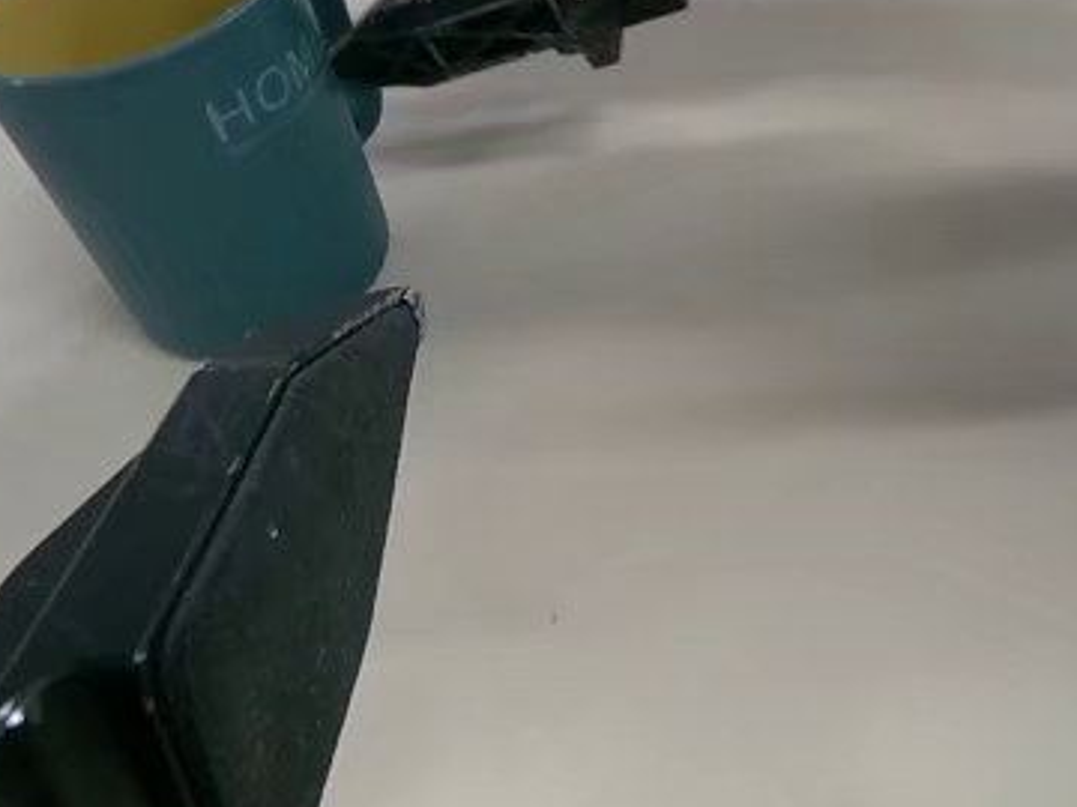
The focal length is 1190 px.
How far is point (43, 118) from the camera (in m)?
0.265
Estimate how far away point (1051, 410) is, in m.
0.273
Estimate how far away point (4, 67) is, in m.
0.281
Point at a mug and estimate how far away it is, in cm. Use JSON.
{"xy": [183, 162], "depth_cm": 27.7}
